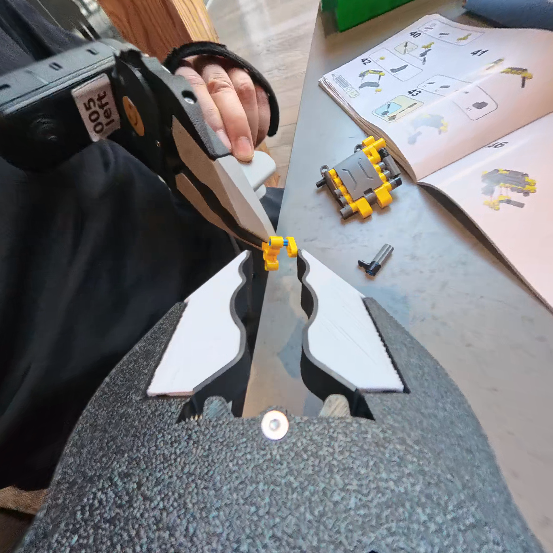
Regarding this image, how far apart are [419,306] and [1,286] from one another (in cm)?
25.8

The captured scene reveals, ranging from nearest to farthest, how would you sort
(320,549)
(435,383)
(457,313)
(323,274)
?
(320,549)
(435,383)
(323,274)
(457,313)

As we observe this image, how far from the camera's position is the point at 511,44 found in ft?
0.587

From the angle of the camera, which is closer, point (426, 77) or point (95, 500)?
point (95, 500)

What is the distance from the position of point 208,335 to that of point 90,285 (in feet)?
0.485

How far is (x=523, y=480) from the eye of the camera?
4.17 inches

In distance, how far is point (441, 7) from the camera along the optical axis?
250 mm

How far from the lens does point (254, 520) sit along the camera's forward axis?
0.039 meters

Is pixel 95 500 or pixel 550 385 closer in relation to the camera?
pixel 95 500

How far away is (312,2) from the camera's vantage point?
1.865 metres

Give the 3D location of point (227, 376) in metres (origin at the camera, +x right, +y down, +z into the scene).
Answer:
(-0.014, 0.029, 0.067)

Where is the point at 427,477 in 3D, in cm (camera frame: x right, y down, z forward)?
(2.9, 3.8, 4.4)

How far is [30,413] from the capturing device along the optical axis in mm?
154

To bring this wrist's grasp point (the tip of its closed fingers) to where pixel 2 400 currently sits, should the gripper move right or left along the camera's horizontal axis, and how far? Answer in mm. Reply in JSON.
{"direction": "left", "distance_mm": 174}

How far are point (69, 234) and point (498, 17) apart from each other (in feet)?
1.330

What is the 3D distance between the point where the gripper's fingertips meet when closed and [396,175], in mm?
112

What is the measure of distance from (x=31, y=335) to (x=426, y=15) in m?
0.460

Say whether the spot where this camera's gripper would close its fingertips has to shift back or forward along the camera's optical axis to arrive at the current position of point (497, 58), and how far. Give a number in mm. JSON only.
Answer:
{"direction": "forward", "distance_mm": 25}

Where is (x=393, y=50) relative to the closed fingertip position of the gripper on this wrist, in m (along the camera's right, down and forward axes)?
(0.123, -0.223, 0.091)

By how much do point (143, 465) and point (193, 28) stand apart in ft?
2.906

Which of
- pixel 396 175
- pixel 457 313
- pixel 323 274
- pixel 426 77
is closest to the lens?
pixel 323 274

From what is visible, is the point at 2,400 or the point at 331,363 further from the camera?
the point at 2,400

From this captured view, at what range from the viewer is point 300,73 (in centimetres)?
153.1

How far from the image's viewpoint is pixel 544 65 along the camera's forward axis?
0.162 metres

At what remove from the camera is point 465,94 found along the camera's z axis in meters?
0.176

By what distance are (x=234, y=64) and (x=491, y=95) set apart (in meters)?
0.191

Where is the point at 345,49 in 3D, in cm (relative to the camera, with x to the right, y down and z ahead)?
(8.3, -27.3, 27.8)
